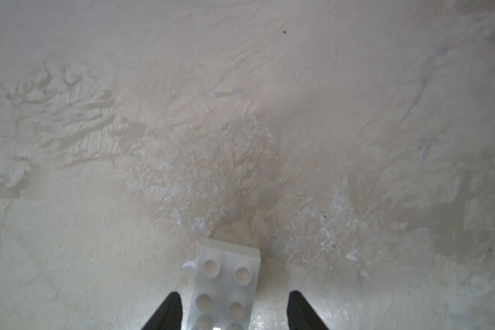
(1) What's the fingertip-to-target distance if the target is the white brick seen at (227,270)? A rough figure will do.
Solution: 17 millimeters
